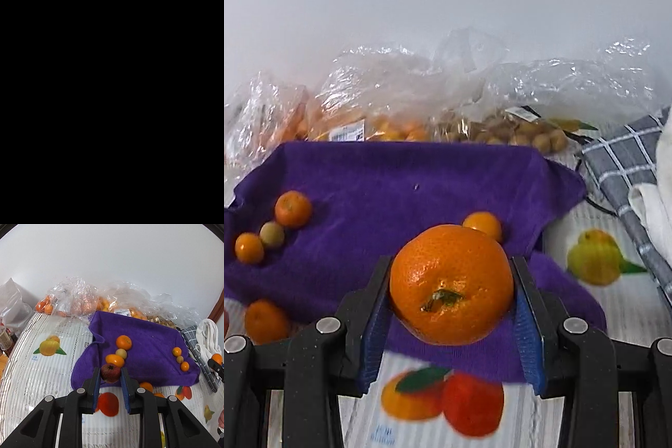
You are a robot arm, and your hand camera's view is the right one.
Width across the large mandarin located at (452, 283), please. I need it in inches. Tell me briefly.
Close to 1.5 inches.
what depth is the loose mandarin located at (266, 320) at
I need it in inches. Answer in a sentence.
That's 7.9 inches.
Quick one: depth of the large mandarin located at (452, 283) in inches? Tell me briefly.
3.6 inches, roughly.
